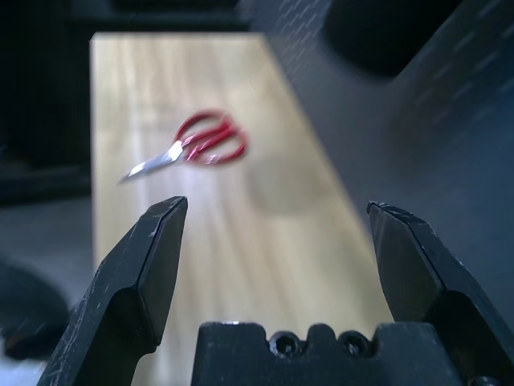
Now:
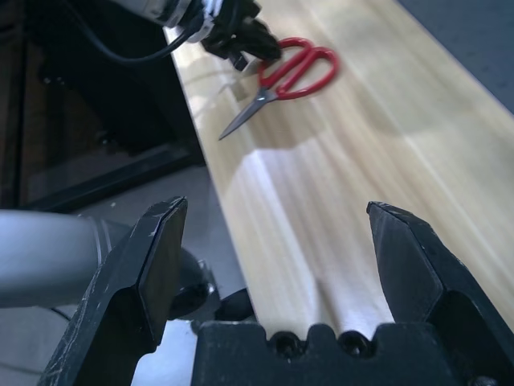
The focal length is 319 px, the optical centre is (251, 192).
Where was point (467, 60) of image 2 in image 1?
[334, 167]
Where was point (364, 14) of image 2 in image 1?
[270, 108]
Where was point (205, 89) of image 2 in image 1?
[115, 134]
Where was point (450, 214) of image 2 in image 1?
[295, 288]
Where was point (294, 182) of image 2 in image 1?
hidden
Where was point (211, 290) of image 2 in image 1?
hidden
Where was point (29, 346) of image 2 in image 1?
out of view
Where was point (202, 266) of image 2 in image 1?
[73, 304]
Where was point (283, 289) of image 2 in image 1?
hidden
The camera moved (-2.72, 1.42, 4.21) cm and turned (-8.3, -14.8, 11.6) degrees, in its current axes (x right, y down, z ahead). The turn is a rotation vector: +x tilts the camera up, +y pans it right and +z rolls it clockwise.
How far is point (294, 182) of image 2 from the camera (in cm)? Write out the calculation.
Same point in image 1: hidden, so can't triangulate
Depth ≈ 29.9 cm
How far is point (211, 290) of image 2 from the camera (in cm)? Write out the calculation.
Same point in image 1: hidden, so can't triangulate
Depth ≈ 54.4 cm
